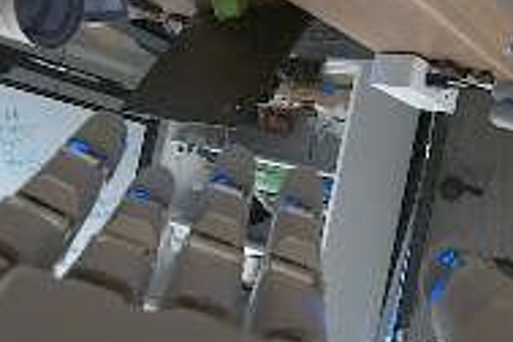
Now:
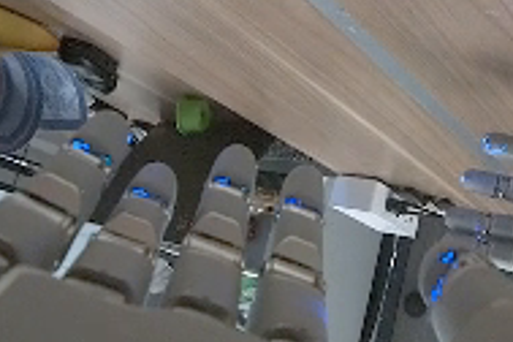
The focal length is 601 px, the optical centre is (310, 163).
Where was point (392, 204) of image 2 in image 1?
[431, 79]
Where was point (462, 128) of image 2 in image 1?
out of view
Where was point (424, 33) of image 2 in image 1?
out of view
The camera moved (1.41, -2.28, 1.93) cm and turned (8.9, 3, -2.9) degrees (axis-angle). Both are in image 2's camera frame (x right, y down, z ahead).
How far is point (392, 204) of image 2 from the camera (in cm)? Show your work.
Same point in image 1: (431, 79)
Lens distortion: small, but non-square pixels can throw off triangulation
Depth by eye ≈ 82.6 cm
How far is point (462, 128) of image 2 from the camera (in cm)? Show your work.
Same point in image 1: out of view, so can't triangulate
Depth by eye ≈ 55.0 cm
